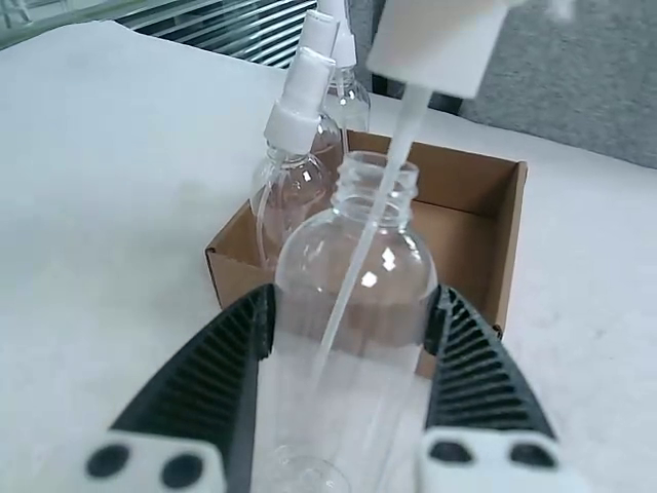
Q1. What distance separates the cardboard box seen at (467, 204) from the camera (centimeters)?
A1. about 34.7 centimeters

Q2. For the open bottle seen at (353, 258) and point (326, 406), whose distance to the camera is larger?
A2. point (326, 406)

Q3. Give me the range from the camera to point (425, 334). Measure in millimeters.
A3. about 128 millimeters

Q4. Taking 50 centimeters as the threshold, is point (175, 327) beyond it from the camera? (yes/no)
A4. no

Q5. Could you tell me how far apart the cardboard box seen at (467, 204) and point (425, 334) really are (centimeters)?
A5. about 23.7 centimeters

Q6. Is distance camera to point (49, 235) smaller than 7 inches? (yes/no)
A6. no

